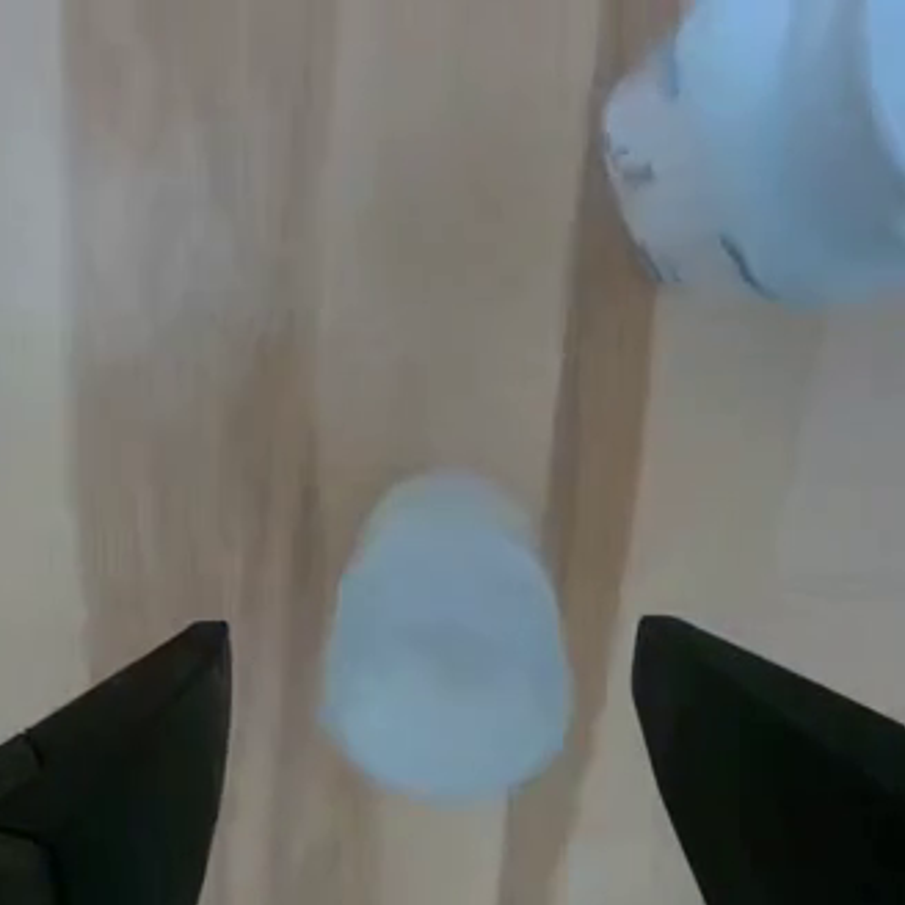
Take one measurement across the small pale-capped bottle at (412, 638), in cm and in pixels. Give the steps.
True size ≈ 3.0 cm
Endpoints: (326, 638), (561, 638)
Size in pixels = 561 - 326 = 235 px
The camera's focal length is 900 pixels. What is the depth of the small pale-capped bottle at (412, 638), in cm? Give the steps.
Distance = focal length · true size / size in pixels = 900 · 3.0 / 235 = 11.5 cm
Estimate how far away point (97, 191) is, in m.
0.16
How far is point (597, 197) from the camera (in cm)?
15.0
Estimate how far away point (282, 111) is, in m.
0.15
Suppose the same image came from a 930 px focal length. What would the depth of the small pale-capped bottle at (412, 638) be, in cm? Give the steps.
Distance = focal length · true size / size in pixels = 930 · 3.0 / 235 = 11.9 cm
